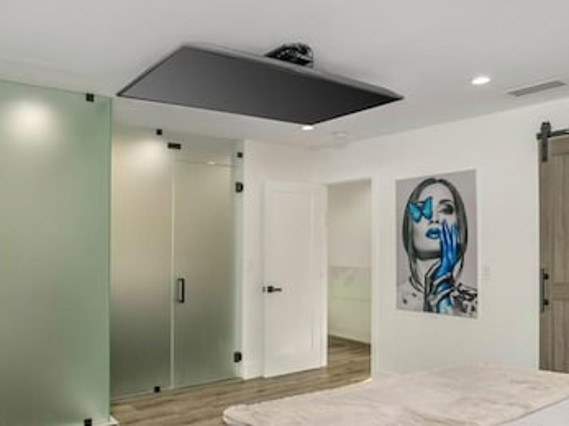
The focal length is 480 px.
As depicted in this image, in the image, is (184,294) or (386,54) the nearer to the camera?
(386,54)

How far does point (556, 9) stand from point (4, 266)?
136 inches

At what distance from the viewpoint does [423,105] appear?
4014 millimetres

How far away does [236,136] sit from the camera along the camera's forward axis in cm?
501

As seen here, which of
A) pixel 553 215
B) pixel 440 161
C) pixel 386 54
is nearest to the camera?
pixel 386 54

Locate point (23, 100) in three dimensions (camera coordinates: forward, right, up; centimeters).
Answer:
(323, -180, 77)

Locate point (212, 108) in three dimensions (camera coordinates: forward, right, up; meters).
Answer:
(3.38, -0.51, 0.71)

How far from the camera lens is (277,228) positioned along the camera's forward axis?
210 inches

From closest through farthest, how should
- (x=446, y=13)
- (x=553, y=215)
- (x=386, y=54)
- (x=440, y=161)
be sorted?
(x=446, y=13) < (x=386, y=54) < (x=553, y=215) < (x=440, y=161)

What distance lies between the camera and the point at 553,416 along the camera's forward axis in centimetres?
212

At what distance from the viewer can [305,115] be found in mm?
3594

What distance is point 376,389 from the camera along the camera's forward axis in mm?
2357

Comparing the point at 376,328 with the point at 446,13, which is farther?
the point at 376,328

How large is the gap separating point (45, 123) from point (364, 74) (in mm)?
2205

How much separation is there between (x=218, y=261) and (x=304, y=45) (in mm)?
2751

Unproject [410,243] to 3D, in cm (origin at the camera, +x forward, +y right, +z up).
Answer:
(473, 119, -30)

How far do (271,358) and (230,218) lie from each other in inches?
62.4

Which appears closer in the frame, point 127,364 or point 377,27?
point 377,27

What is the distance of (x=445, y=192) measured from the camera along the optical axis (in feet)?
14.8

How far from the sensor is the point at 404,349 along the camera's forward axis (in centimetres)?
470

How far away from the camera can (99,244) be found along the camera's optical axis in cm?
347

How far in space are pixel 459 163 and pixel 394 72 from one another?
152cm

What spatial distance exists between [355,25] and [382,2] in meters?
0.23
